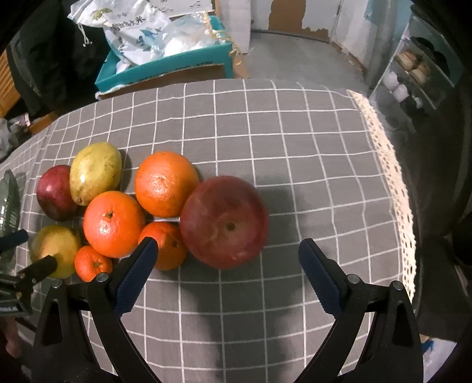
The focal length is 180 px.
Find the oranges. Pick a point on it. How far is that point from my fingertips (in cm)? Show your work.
Where the fingertips would meet: at (229, 240), depth ≈ 12.9 cm
Oranges: at (166, 184), depth ≈ 14.5 cm
Ahead = object depth - fingertip depth = 14.5 - 12.9 = 1.6 cm
Right of the fingertips ≈ -5.2 cm
Down from the fingertips ≈ -4.2 cm
Straight-line distance = √(ahead² + right² + down²) = √(1.6² + (-5.2)² + (-4.2)²) = 6.9 cm
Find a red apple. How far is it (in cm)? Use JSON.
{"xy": [224, 221], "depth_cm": 12.3}
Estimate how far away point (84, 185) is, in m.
0.142
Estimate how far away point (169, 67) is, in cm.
33.4
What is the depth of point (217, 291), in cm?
15.5
